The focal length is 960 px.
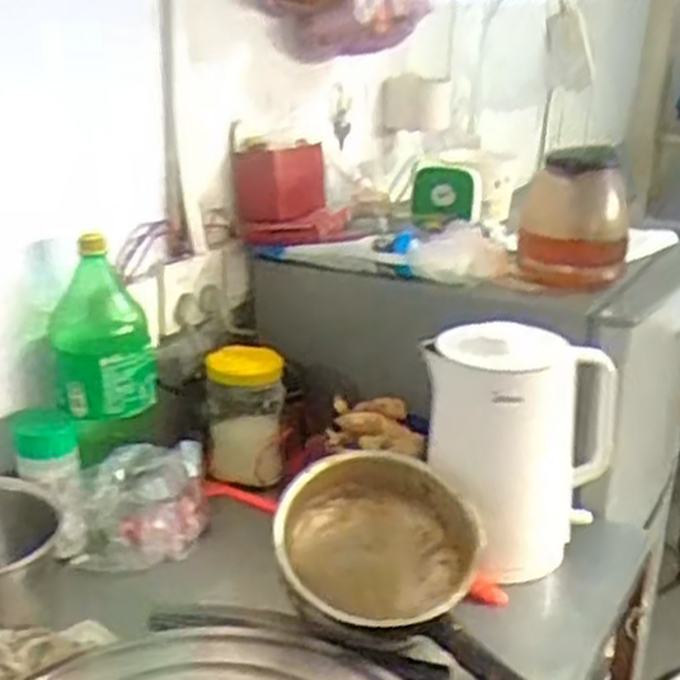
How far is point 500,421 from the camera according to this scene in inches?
36.81

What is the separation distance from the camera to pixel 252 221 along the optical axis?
1.231 m

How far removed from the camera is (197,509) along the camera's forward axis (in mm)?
1069

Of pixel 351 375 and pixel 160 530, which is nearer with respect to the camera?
pixel 160 530

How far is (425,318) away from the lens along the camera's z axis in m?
1.221

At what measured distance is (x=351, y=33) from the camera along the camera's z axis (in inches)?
47.87

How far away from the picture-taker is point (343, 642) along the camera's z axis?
85.5cm

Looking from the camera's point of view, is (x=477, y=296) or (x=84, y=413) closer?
(x=84, y=413)

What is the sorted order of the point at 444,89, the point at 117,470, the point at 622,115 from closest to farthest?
the point at 117,470 < the point at 444,89 < the point at 622,115

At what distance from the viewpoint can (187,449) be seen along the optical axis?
955 mm

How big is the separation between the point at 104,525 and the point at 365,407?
323 mm

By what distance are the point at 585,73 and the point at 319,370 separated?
4.990 feet

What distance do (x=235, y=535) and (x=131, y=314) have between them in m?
0.270

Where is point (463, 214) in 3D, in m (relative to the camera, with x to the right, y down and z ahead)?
(0.170, -0.173, 1.336)

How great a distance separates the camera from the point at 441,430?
0.926 metres

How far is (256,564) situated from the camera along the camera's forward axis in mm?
1065

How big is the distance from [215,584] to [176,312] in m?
0.341

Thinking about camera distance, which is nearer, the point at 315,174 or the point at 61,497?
the point at 61,497

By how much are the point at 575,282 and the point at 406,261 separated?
0.659 ft

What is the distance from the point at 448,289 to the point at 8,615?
0.612 metres

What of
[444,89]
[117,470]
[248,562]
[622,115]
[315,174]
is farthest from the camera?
[622,115]

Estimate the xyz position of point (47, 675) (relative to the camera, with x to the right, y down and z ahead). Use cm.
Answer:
(-24.5, 28.1, 78.9)

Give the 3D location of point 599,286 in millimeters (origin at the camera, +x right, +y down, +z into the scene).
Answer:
(303, -62, 1134)
